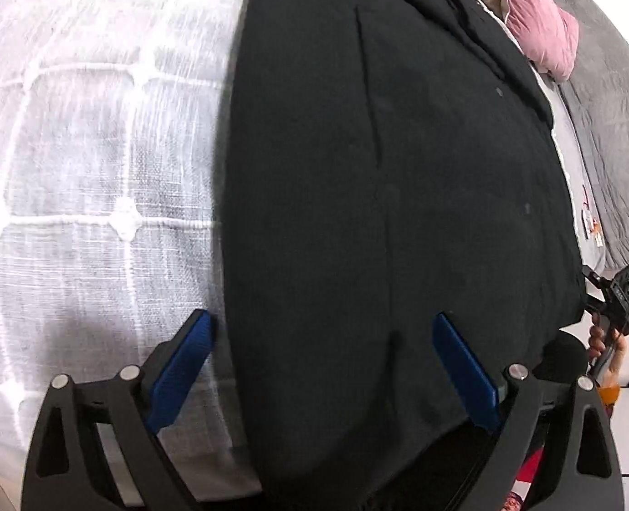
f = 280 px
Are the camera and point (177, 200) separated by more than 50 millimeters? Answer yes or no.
yes
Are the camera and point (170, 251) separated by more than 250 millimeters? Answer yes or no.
no
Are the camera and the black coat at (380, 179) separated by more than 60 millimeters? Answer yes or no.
yes
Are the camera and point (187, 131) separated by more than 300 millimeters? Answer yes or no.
no
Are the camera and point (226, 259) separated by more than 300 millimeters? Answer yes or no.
no
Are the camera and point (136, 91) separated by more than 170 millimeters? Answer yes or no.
no
